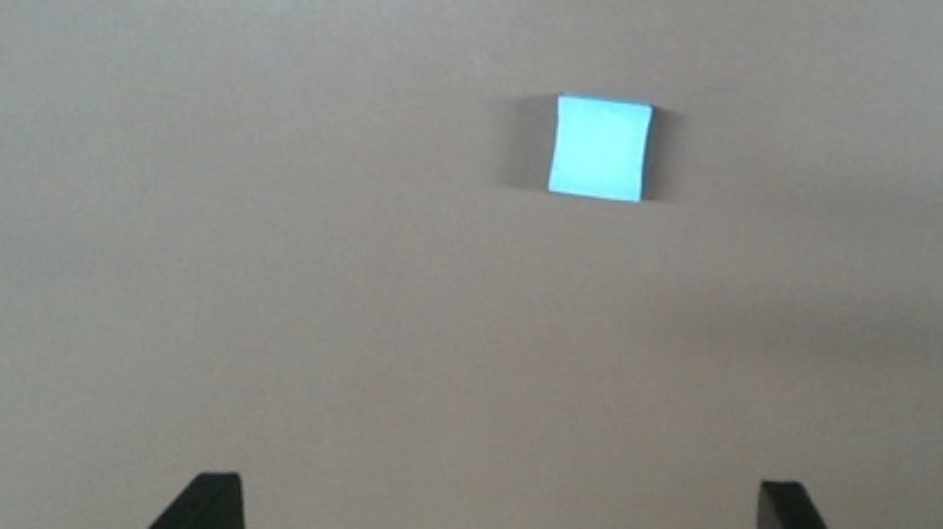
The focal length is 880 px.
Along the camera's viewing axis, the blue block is 60cm out.
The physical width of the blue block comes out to 6cm.
